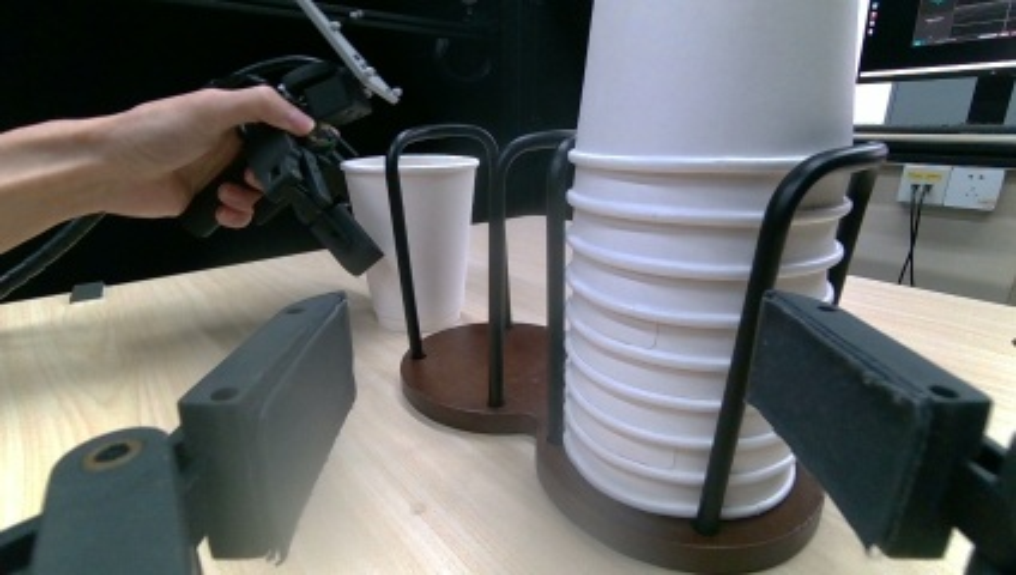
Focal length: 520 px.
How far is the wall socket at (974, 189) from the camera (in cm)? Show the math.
Real size: about 8.9 cm
Edge pixels: (974, 168), (974, 209)
Apparent size = 209 - 168 = 41 px
Depth = focal length * real size / apparent size = 520 * 8.9 / 41 = 112.9 cm
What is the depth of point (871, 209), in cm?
128.6
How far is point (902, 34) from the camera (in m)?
1.46
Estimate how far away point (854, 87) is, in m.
0.14
